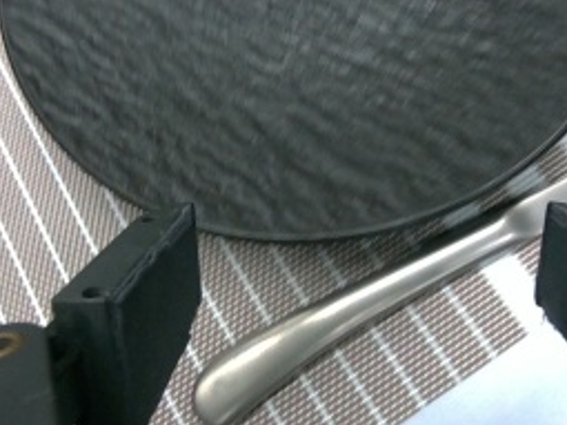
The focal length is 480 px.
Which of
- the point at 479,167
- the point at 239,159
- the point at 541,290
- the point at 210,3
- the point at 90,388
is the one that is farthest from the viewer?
the point at 210,3

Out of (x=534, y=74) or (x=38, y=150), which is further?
(x=38, y=150)

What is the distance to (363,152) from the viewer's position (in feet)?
0.469

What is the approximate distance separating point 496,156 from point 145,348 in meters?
0.102

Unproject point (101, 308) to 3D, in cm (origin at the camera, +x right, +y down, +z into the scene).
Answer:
(-2.4, 1.3, 6.8)

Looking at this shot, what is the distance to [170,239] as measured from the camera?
0.087m

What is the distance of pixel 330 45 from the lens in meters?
0.158

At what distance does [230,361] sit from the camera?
0.497 ft

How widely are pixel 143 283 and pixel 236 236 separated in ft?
0.202

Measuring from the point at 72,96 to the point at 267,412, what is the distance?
117 millimetres

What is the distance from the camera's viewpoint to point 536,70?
0.135 meters

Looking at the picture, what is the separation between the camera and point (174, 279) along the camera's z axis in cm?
8.8

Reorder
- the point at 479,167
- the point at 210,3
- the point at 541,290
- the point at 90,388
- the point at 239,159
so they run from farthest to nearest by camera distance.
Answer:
the point at 210,3, the point at 239,159, the point at 479,167, the point at 541,290, the point at 90,388

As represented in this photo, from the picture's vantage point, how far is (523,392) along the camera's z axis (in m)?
0.138

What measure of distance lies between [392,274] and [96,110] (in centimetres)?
10.7

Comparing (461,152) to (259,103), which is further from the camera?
(259,103)

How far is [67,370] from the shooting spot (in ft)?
0.224

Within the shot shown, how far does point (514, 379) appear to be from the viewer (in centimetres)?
13.9

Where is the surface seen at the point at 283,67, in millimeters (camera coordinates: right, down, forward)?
(0, -48, 159)

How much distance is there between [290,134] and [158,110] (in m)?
0.044

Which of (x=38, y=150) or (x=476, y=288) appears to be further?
(x=38, y=150)

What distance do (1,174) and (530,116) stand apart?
0.592ft

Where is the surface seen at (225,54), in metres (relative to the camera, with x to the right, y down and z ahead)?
(-0.019, -0.054, 0.165)
